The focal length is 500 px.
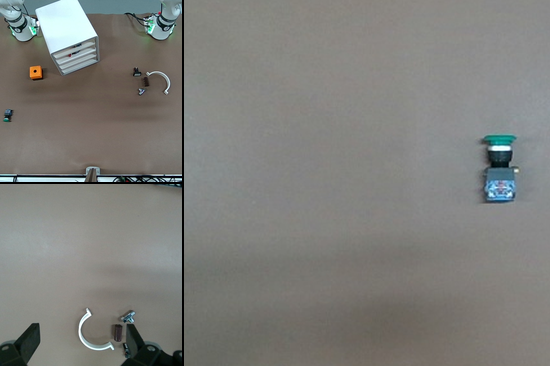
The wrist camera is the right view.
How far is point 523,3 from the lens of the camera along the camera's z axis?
0.58 metres

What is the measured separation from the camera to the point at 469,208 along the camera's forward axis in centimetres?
60.2

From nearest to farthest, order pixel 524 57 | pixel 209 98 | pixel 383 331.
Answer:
pixel 524 57 → pixel 383 331 → pixel 209 98

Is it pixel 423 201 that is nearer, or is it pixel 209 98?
pixel 423 201

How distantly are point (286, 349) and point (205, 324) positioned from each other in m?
0.11

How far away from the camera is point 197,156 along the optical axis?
670 mm

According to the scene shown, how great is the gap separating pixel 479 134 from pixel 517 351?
27.3 cm

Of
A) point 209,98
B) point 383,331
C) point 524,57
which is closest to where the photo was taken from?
point 524,57

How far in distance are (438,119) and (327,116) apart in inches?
5.38

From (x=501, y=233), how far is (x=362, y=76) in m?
0.26

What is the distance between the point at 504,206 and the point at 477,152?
0.243 feet

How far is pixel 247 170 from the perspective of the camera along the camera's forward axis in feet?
2.16

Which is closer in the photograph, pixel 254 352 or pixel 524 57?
pixel 524 57

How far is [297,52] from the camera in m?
0.64

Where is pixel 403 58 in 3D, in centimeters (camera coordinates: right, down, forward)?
(4.6, -15.1, 61.5)

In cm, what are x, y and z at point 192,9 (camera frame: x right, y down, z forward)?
(-21.1, -21.4, 66.8)

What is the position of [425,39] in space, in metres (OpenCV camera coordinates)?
(0.072, -0.175, 0.609)

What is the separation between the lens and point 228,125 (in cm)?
66.1

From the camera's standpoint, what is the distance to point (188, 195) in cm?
67.3

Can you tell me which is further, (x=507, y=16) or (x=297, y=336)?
(x=297, y=336)

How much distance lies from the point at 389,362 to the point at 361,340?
0.04 metres

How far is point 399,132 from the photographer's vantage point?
618 mm

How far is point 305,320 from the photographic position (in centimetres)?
64.5
